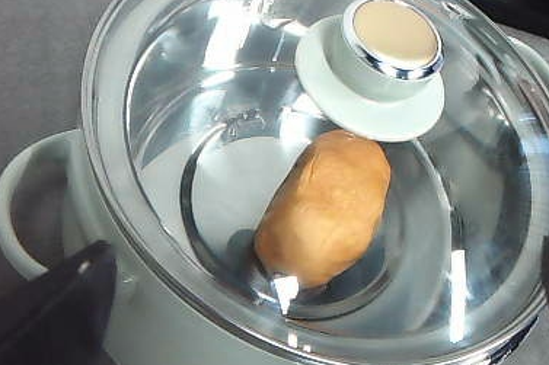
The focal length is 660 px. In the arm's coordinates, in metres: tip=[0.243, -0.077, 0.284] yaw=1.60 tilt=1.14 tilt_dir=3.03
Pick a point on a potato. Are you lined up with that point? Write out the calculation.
Potato: pixel (322, 207)
Going straight down, the gripper lands: below the picture
Error right in the picture ≈ 0.040 m
Error up in the picture ≈ 0.121 m
Picture right, in the arm's axes = (cos(yaw), sin(yaw)) = (cos(1.60), sin(1.60)) = (-0.029, 1.000)
Picture up, in the arm's axes = (-sin(yaw), cos(yaw)) = (-1.000, -0.029)
Move = error right × picture right + error up × picture up = 0.040 × (-0.029, 1.000) + 0.121 × (-1.000, -0.029) = (-0.122, 0.036) m
Target = tip + move = (0.243, -0.077) + (-0.122, 0.036) = (0.121, -0.041) m
Length of the move = √((-0.122)² + 0.036²) = 0.127 m
Lined up (within 0.02 m)? 0.127 ≥ 0.02, so no
